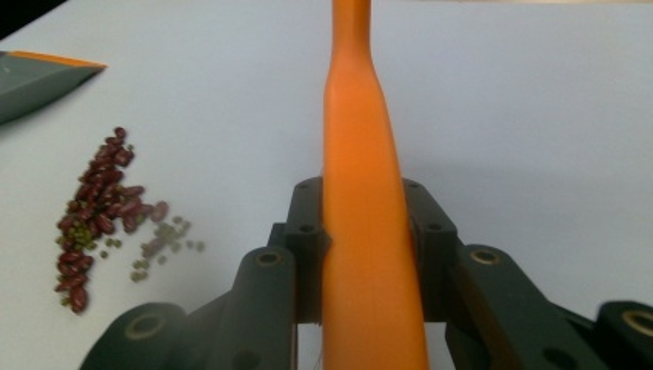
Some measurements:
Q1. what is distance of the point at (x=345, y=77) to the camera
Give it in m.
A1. 0.092 meters.

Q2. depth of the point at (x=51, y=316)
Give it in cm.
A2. 18.1 centimeters.

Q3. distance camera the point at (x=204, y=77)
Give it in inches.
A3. 12.2 inches.

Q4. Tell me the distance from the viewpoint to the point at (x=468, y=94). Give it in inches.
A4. 9.1 inches.

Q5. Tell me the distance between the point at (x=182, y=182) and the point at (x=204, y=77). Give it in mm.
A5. 128 millimeters.

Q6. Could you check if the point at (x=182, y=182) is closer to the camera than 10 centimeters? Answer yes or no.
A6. No.

